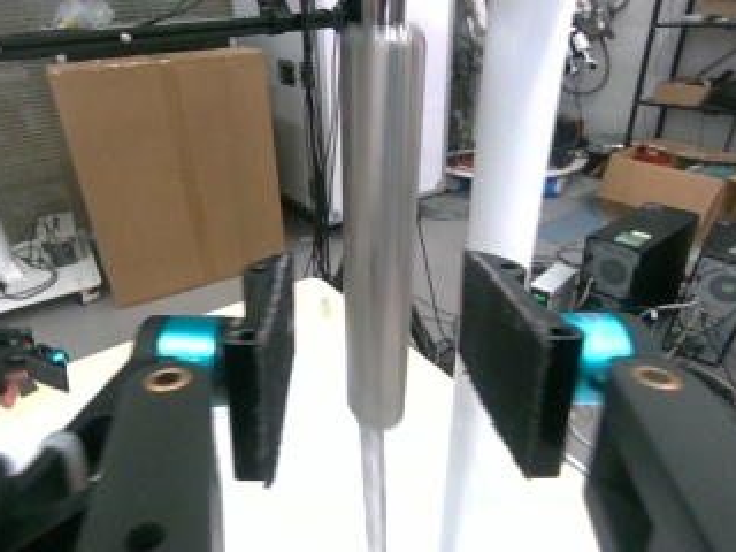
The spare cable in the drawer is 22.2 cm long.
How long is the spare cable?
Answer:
22.2 cm
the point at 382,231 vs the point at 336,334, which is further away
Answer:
point at 336,334
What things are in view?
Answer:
A shiny metal cylinder on a thin rod, a white pole, black gripper fingers, cardboard boxes, black computer-like cases, cables and a shelf rack.
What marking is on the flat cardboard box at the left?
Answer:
A vertical strip of tape
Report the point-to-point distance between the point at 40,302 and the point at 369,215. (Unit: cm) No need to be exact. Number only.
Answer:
234
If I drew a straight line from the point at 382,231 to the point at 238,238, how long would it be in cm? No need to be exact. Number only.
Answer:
210
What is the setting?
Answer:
It looks like a cluttered lab or workshop, with a pale tabletop in front and a grey floor behind.
